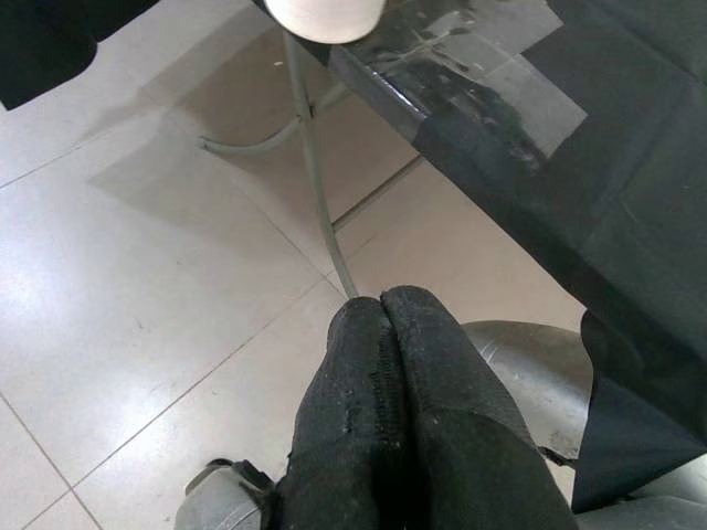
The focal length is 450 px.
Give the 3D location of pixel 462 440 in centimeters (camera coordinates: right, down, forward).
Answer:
(1.4, 2.4, 6.0)

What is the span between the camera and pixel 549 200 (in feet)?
0.722

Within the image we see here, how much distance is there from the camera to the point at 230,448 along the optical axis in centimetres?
77.1

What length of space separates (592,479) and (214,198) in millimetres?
827

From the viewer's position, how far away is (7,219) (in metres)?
0.825

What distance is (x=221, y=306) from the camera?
85.6cm

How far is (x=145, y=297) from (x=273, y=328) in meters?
0.241

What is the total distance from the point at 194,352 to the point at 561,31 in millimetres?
751

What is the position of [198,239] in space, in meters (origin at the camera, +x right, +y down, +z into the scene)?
(-0.319, -0.047, 0.891)

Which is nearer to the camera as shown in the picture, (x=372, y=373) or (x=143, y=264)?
(x=372, y=373)

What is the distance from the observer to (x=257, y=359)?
83.6 cm

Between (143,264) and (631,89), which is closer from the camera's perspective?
(631,89)

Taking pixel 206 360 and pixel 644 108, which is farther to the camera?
pixel 206 360

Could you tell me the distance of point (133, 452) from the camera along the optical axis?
73.6cm

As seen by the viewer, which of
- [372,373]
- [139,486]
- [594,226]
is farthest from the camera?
[139,486]

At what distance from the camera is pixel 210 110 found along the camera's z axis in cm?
99.9

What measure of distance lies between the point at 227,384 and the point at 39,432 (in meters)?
0.294

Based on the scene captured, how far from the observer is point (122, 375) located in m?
0.774

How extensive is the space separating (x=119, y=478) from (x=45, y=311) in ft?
1.031

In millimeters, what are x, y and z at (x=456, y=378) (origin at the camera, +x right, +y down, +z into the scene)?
(14, 17, 66)

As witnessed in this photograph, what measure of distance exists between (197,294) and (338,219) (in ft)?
1.086

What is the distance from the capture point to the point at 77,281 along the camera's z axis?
2.671 ft

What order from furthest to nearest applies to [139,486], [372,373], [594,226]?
[139,486], [594,226], [372,373]
